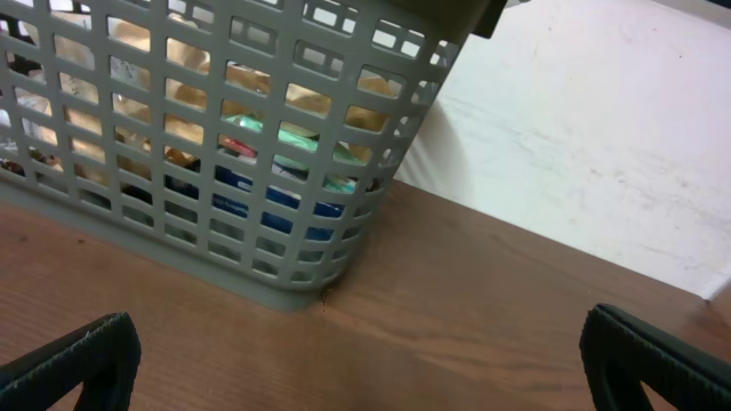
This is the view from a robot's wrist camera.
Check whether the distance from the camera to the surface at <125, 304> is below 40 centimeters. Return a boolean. True
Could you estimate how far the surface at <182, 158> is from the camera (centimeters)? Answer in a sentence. The surface at <182, 158> sits 24.9 centimeters from the camera.
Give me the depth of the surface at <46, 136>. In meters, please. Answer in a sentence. Measured from the camera, the surface at <46, 136> is 0.258 meters away.
